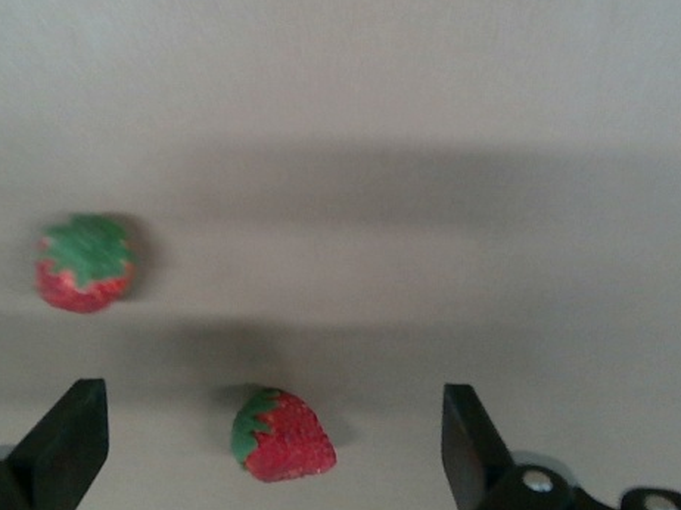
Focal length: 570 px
Question: If I want the jaws centered on the strawberry at x=279, y=438 vertically in the wrist view, how far up or down do I go? Reply in plain English.
Answer: It's 0.039 metres down.

Question: Determine the left-right offset of the strawberry at x=279, y=438 from the fingertips. Reply in plain English.
Answer: Estimate: 0.003 metres to the left.

Question: if the hand moves 0.02 metres straight ahead, does it still fall short of the strawberry at x=279, y=438
Answer: Yes

